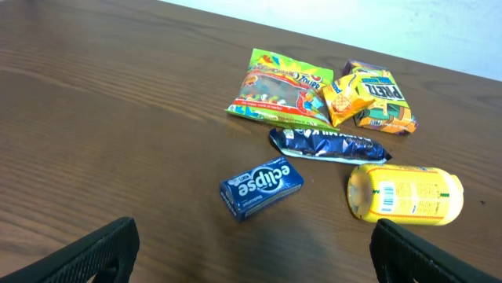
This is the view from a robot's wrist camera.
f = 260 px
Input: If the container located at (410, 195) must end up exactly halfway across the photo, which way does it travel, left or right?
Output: Left.
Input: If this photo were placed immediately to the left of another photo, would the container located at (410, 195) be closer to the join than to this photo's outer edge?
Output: Yes.
